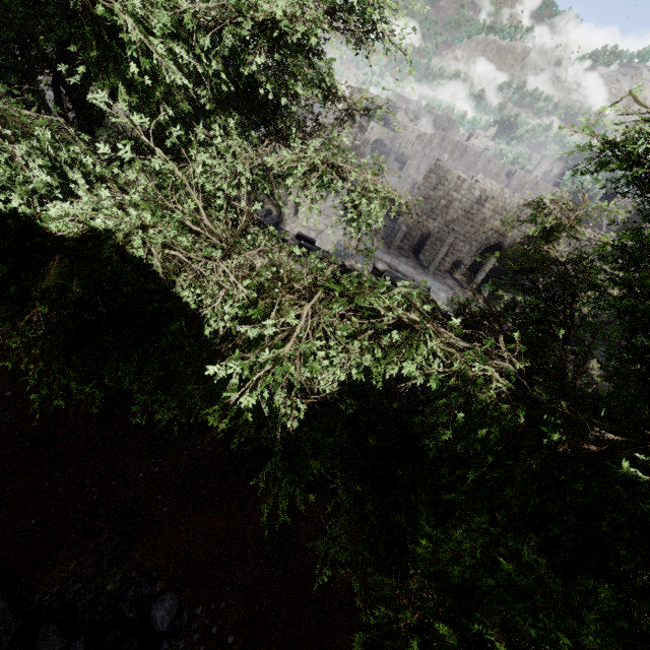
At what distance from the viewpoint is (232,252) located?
16.0 ft

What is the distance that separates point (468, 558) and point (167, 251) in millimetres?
4385

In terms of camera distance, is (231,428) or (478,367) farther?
(231,428)

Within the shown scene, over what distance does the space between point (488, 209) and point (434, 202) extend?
408cm

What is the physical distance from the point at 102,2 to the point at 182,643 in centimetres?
1113

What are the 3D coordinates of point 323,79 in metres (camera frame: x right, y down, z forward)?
(-0.04, -6.18, 8.20)

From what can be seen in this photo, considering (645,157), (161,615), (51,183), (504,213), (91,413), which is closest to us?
(645,157)

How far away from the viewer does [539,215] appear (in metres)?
5.53

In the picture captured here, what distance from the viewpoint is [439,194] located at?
25.8m

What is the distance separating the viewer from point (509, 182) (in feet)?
208

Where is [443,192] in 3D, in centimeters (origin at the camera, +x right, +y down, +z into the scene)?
(932, -1044, 2561)

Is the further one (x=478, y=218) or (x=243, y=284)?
(x=478, y=218)

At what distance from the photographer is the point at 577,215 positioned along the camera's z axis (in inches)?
249

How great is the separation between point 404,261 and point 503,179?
53044 mm

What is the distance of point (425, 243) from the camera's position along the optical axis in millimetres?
27906

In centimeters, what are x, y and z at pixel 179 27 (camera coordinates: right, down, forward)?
(-216, -440, 481)

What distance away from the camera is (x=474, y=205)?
25.4 metres

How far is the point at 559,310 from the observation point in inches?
221

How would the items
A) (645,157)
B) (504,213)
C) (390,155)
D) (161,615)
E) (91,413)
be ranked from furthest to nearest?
(390,155) → (504,213) → (91,413) → (161,615) → (645,157)

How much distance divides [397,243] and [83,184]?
23.3 meters

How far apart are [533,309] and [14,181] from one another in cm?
807

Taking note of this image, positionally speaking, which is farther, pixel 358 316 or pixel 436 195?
pixel 436 195

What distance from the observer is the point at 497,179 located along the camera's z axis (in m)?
64.4
